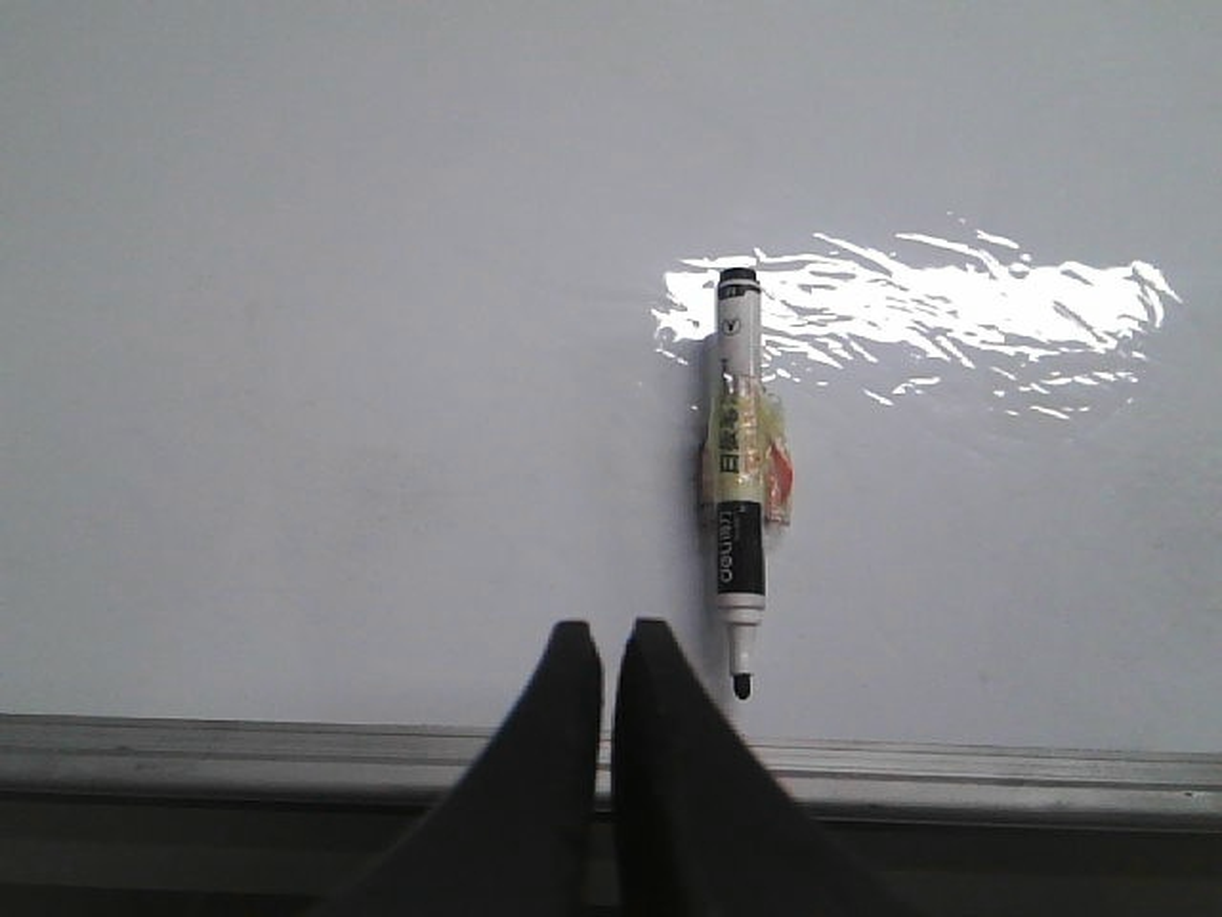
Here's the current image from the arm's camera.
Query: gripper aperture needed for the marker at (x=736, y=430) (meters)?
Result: Close to 0.016 meters.
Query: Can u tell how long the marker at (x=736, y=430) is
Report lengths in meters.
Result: It comes to about 0.136 meters.
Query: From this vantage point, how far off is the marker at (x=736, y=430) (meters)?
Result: The marker at (x=736, y=430) sits about 0.295 meters away.
